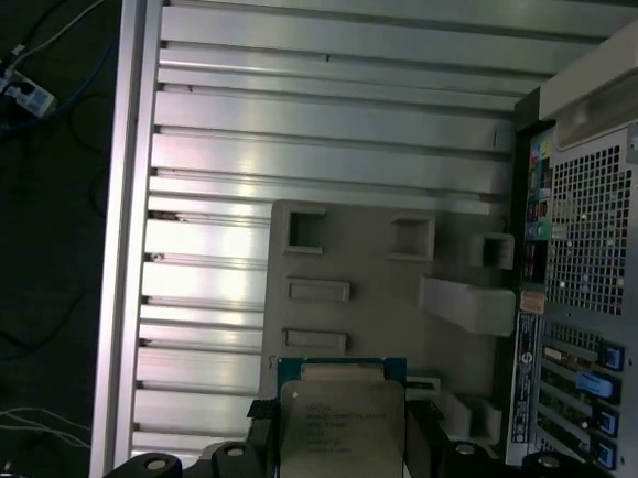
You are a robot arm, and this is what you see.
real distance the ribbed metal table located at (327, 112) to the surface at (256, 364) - 24.3 centimeters
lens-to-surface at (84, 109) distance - 120.4 centimeters
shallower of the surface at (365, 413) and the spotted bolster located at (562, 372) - can't see any spotted bolster
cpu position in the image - (341, 432)
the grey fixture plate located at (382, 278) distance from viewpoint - 40.2 centimeters
